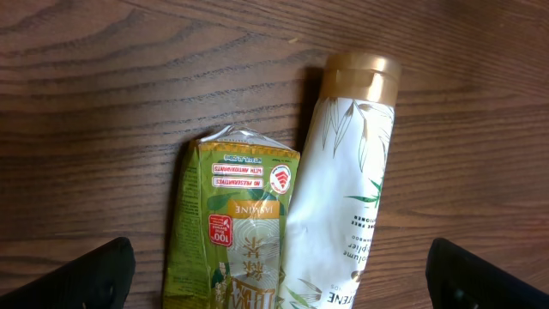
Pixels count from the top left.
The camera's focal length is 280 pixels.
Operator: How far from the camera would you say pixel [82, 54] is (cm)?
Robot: Somewhere near 14 centimetres.
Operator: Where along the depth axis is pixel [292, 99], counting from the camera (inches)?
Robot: The depth is 8 inches.
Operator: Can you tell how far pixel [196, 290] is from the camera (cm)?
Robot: Pixel [196, 290] sits about 15 centimetres away.
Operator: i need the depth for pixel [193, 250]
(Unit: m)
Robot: Estimated at 0.14 metres.
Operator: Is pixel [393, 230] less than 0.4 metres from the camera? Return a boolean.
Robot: true
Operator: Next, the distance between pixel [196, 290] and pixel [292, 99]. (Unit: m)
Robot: I'd say 0.13 metres.
